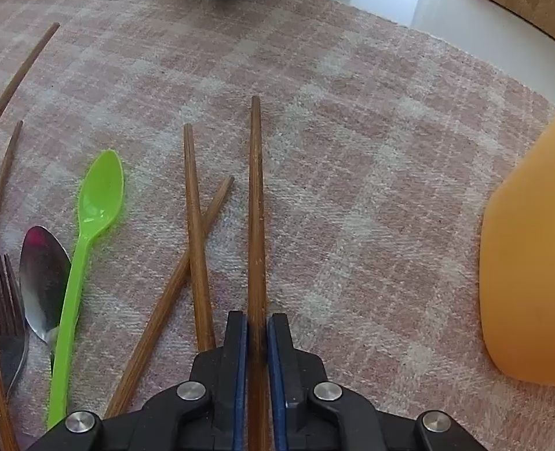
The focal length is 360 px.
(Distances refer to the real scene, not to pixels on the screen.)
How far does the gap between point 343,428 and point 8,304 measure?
0.488 feet

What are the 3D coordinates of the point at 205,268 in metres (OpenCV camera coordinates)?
(-0.028, 0.017, 0.138)

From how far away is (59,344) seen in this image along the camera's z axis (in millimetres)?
115

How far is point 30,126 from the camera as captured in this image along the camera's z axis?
16.9 cm

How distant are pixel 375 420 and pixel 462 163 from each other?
5.33 inches

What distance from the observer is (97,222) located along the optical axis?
0.14 m

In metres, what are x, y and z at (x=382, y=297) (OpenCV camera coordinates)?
(0.042, 0.028, 0.136)

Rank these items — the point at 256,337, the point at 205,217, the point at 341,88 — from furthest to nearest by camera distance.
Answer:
the point at 341,88 > the point at 205,217 > the point at 256,337

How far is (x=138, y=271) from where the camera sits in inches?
5.48

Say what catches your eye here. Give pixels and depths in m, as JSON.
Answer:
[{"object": "fork", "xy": [8, 306], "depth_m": 0.125}, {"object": "metal spoon", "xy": [46, 272], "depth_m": 0.128}, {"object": "green plastic spoon", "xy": [92, 219], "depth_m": 0.140}]

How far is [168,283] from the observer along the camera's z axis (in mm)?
136

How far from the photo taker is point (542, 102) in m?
0.18

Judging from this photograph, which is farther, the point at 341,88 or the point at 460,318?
the point at 341,88

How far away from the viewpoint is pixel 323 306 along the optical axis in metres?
0.14

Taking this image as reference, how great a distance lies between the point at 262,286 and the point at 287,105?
9.0cm

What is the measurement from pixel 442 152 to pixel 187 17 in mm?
174

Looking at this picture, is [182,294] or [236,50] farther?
[236,50]

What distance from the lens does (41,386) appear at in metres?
0.12
